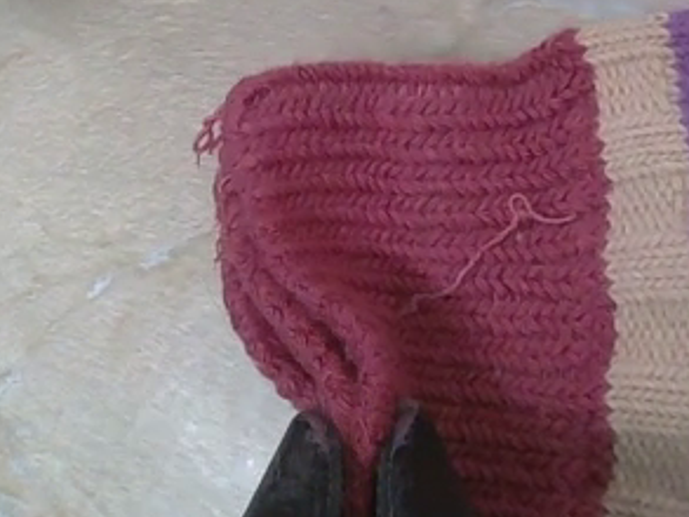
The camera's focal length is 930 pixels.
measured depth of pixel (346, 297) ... 9.9 centimeters
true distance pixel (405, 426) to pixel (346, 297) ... 1.9 centimeters
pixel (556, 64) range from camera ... 10.2 centimeters
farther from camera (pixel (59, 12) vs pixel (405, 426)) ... Pixel (59, 12)
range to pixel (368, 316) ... 9.7 centimeters
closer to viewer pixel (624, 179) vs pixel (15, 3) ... Pixel (624, 179)
